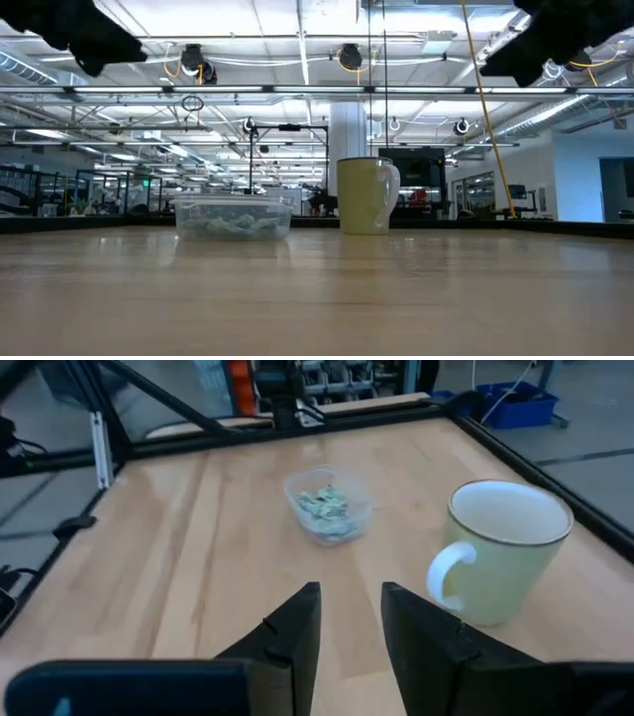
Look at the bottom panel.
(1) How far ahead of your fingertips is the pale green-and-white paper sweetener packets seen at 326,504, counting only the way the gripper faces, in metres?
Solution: Still 0.377 metres.
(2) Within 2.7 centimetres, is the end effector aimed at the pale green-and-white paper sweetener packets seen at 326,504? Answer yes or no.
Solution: No
